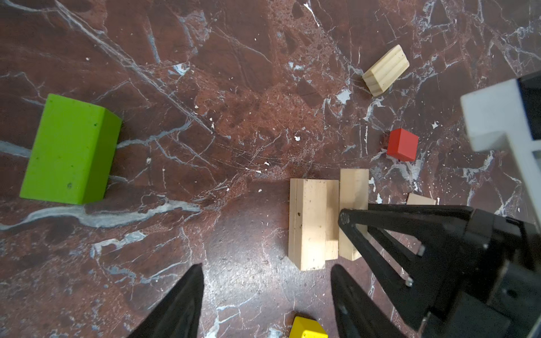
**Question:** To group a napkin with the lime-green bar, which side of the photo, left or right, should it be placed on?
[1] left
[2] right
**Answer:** [1]

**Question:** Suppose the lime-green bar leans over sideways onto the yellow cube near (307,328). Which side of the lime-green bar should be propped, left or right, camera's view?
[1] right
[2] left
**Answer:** [1]

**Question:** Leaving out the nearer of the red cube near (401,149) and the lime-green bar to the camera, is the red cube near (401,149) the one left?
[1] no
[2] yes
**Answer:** [2]

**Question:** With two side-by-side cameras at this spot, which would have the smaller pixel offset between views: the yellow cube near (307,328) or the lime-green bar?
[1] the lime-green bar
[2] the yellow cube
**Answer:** [2]

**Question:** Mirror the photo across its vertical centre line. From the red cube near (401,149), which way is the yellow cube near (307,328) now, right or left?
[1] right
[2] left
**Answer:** [1]

